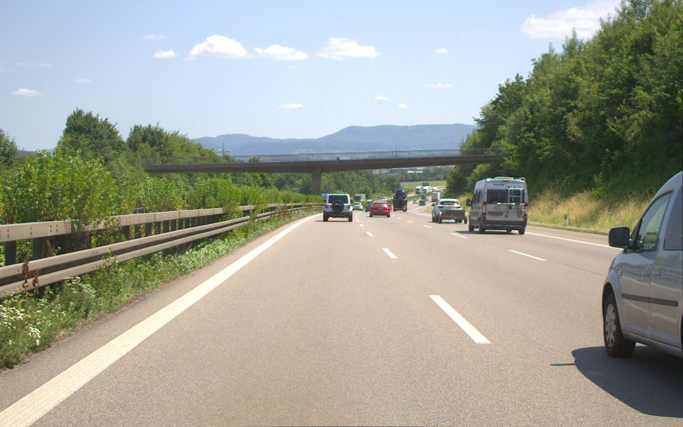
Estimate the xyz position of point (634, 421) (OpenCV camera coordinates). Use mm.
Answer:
(1999, 1432, 8265)

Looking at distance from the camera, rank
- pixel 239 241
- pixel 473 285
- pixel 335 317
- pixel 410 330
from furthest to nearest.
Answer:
pixel 239 241, pixel 473 285, pixel 335 317, pixel 410 330

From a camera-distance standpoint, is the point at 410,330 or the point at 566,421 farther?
the point at 410,330

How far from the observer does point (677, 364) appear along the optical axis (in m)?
9.97

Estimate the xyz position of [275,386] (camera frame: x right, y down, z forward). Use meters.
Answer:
(-0.50, 1.39, 9.62)

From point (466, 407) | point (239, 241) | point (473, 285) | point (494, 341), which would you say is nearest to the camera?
point (466, 407)

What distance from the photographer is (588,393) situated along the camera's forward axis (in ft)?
31.0

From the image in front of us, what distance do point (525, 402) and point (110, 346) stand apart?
4572mm

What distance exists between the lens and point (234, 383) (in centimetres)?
974

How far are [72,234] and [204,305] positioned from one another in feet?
6.84

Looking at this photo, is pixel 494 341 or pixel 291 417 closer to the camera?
pixel 291 417

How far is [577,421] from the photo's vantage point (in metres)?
8.33

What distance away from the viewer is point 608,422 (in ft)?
27.1

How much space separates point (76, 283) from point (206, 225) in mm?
18732

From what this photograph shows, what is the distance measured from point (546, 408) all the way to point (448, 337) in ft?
14.3

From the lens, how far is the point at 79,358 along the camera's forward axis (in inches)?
433

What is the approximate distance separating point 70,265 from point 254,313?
2367 millimetres

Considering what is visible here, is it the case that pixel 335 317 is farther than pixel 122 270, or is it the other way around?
pixel 122 270

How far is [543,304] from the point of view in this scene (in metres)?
17.5

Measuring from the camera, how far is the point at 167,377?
395 inches

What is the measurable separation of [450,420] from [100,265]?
9.31 m

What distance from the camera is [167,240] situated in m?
23.3

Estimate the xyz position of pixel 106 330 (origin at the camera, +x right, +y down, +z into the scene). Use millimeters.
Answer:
(-2555, 1315, 13356)
